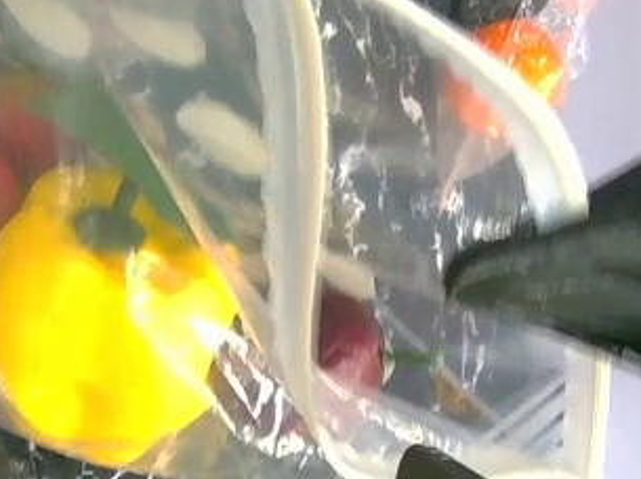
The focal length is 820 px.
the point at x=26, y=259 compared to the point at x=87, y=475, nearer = point at x=26, y=259
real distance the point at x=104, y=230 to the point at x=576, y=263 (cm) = 11.9
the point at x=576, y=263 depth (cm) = 20.8
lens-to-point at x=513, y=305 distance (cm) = 21.6
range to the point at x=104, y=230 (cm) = 21.3
